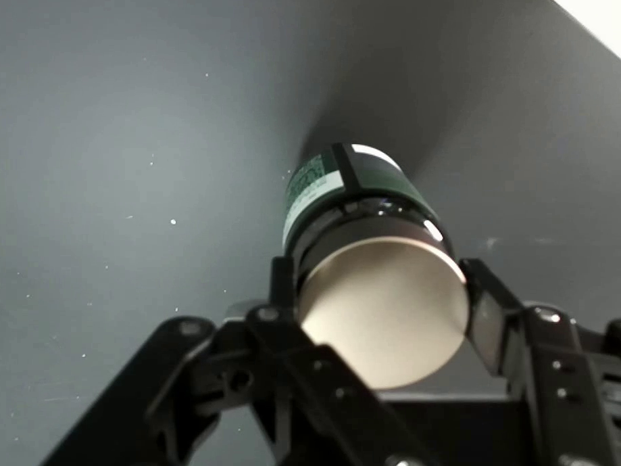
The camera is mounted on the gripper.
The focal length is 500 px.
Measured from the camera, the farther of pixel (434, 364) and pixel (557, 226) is pixel (557, 226).
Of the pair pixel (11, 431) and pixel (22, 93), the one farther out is pixel (11, 431).
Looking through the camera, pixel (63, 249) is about 0.292m away.
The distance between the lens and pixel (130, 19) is 0.247m.
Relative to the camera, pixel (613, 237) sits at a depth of 0.316m.
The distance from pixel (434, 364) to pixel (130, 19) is 0.216m.
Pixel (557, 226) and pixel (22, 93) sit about 0.316m from each other.
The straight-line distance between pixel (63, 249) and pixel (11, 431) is 0.154m.
